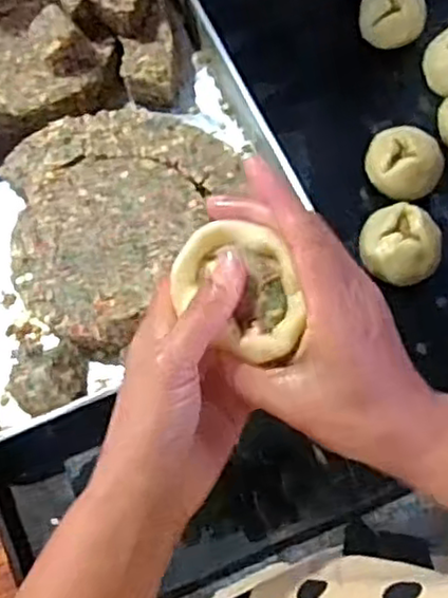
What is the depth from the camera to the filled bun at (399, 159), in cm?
73.9
